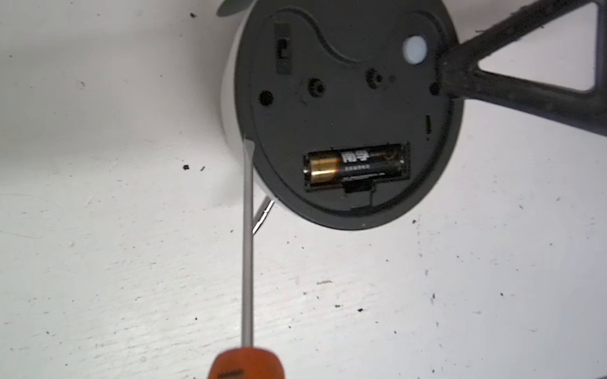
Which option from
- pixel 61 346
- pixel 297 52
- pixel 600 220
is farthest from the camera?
pixel 600 220

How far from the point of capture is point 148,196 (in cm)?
22.0

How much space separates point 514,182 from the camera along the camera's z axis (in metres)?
0.306

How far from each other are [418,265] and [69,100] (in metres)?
0.227

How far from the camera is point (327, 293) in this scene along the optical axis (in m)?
0.263

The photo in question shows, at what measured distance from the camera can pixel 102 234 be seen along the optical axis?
21.3 cm

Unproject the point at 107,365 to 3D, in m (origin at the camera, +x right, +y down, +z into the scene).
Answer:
(-0.109, 0.092, 0.219)

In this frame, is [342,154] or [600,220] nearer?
[342,154]

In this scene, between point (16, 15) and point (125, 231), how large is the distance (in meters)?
0.113

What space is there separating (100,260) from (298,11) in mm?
154

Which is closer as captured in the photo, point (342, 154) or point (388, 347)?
point (342, 154)

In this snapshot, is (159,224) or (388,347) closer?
(159,224)

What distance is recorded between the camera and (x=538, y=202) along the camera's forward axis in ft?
1.031

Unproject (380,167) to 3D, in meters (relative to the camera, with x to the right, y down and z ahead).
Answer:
(0.034, -0.009, 0.205)

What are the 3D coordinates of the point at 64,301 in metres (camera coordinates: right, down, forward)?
(-0.128, 0.056, 0.208)

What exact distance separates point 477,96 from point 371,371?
17.1 centimetres

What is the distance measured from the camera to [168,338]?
230mm

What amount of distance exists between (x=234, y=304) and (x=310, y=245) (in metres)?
0.056

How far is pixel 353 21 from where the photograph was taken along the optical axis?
0.636 ft

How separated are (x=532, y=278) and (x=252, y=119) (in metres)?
0.243

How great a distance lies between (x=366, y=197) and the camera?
8.01 inches

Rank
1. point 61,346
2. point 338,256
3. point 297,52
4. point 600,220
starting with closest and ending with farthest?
point 297,52
point 61,346
point 338,256
point 600,220

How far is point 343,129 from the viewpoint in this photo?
19.7 centimetres
